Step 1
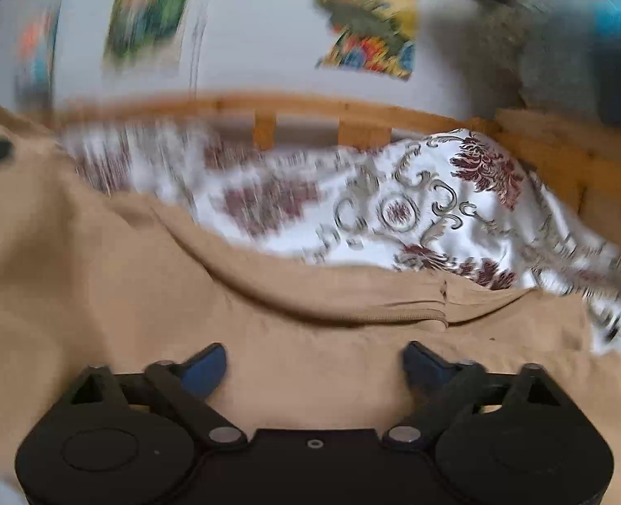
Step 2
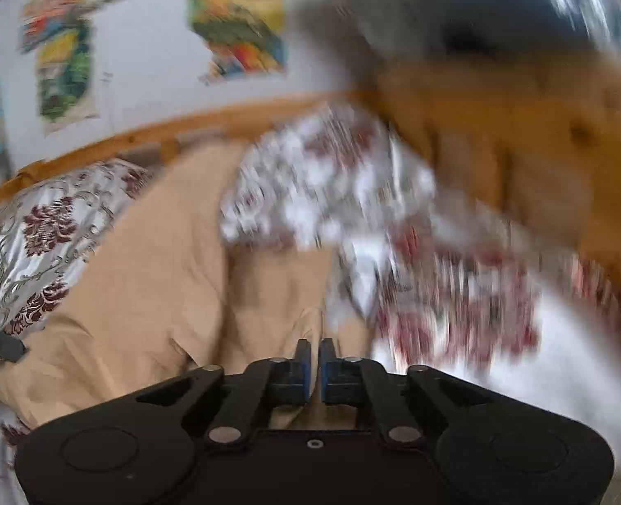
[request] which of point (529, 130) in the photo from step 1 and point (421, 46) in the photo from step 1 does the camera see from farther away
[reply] Point (421, 46) in the photo from step 1.
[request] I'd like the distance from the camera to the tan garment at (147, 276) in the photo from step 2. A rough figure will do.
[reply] 19 cm.
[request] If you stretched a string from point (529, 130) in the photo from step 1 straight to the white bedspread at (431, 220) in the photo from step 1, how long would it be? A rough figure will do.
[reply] 39 cm.
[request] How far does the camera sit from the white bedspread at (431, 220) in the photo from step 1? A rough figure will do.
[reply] 41 cm.
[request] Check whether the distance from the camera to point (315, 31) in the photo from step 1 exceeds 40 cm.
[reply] Yep.
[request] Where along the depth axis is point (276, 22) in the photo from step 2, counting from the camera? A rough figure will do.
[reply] 67 cm.
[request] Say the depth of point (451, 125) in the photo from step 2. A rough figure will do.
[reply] 39 cm.
